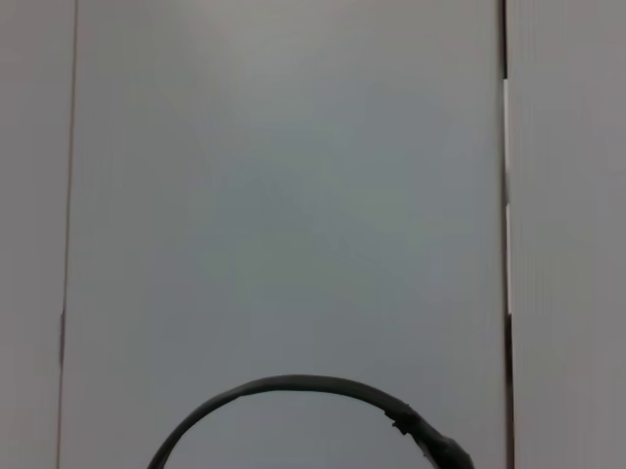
Let me know the depth of the point at (250, 80). No need to be exact. Use a full sentence.
Answer: From the lens, the point at (250, 80) is about 0.48 m away.
Need depth of the point at (172, 185) from the camera. No need to be exact. Tell me briefly.
Answer: The point at (172, 185) sits 0.51 m from the camera.
If I'm looking through this camera, how far away is the point at (458, 430)? No need to be exact. Use a full sentence.
Answer: The point at (458, 430) appears at a camera distance of 0.39 m.
How far is the point at (138, 438) from where the picture was taken? No need to be exact. Use a full sentence.
Answer: The distance between the camera and the point at (138, 438) comes out to 0.50 m.
Please give distance of the point at (250, 80) from the point at (138, 438). No need to be exact. Use a full sentence.
Answer: A string stretched from the point at (250, 80) to the point at (138, 438) would measure 0.31 m.
What distance separates the point at (175, 50) from the camera? No need to be exact. Use a full sentence.
Answer: Along the camera's viewing axis, the point at (175, 50) is 0.51 m out.
Range to the point at (343, 192)? No need to be exact. Use a full sentence.
Answer: Measured from the camera, the point at (343, 192) is 0.44 m away.
